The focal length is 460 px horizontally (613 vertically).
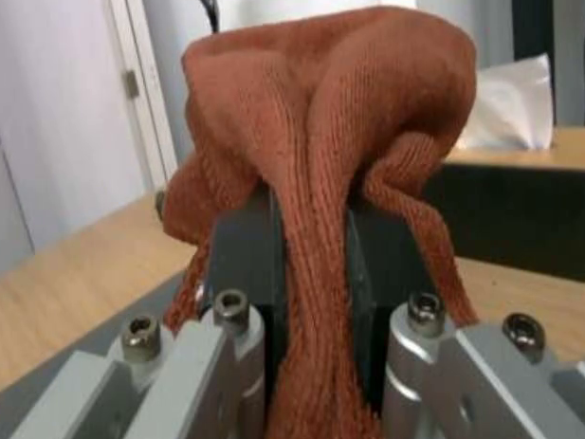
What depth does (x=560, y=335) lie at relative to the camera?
0.394m

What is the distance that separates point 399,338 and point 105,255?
2.352 ft

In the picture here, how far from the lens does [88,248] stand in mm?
767

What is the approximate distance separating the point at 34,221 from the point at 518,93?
87.4cm

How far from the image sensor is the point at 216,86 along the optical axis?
0.152m

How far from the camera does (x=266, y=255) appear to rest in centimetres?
10.5

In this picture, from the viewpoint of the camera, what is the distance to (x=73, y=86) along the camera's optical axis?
90.5 centimetres

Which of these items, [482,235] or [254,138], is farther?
[482,235]

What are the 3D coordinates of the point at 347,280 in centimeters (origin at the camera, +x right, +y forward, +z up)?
(1.3, 11.1, -1.1)

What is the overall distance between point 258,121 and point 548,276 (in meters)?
0.423

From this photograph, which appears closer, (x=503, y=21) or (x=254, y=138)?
(x=254, y=138)

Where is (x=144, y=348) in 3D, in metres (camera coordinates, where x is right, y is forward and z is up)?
(-0.028, 0.087, -0.018)

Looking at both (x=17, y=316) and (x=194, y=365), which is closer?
(x=194, y=365)

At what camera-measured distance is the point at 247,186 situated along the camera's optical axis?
0.146 metres

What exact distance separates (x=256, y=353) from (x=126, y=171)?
974 millimetres

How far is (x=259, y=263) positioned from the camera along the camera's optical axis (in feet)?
0.336

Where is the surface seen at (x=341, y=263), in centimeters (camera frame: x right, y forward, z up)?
(1.1, 11.2, -0.8)

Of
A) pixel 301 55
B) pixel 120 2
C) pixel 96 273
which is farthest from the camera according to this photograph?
pixel 120 2

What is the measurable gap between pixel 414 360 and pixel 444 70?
0.093 meters

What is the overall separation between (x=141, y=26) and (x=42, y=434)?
996mm

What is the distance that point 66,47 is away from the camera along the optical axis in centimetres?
88.8

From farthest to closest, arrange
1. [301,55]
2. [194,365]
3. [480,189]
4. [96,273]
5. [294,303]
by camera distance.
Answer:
1. [96,273]
2. [480,189]
3. [301,55]
4. [294,303]
5. [194,365]

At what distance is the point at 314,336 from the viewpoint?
0.339 feet
